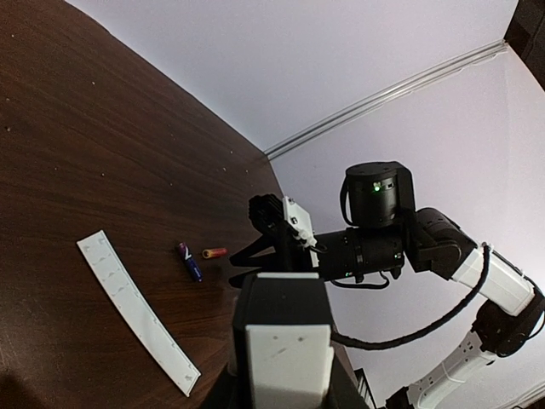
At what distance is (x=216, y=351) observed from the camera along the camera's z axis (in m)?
0.263

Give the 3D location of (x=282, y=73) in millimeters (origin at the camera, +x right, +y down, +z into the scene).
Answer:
(4, -311, 589)

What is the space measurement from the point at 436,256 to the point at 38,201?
366 mm

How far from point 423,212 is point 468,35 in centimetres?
75.0

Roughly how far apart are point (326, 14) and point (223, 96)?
281 mm

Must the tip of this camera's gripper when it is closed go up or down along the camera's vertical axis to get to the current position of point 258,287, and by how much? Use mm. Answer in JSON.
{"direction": "up", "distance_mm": 33}

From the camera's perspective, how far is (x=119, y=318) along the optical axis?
0.595 feet

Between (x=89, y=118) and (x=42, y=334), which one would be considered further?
(x=89, y=118)

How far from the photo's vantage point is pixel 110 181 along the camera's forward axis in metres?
0.233

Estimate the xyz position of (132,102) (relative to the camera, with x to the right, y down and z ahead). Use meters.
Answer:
(-0.188, -0.141, 0.314)

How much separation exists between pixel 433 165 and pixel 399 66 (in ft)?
1.002

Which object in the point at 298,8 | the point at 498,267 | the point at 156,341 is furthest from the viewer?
the point at 298,8

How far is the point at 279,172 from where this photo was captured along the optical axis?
0.893 metres

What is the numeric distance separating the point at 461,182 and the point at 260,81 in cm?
60.7

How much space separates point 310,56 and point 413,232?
1.532ft

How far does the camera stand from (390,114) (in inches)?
31.65

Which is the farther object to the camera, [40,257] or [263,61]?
[263,61]

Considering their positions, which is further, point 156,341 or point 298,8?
point 298,8

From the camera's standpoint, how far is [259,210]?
25.7 cm

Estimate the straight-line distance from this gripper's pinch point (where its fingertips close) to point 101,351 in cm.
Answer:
14.2

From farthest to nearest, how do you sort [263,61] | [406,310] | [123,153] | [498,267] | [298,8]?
1. [406,310]
2. [263,61]
3. [298,8]
4. [498,267]
5. [123,153]

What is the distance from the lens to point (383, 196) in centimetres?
27.7

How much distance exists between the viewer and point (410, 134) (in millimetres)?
775

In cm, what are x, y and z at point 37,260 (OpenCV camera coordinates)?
(-15.7, 3.1, 13.8)

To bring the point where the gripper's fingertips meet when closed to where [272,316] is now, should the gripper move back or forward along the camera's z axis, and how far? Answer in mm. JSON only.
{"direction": "back", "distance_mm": 30}

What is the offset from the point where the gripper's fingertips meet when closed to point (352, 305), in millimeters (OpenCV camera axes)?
(200, 203, 655)

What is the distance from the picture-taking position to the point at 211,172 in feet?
1.476
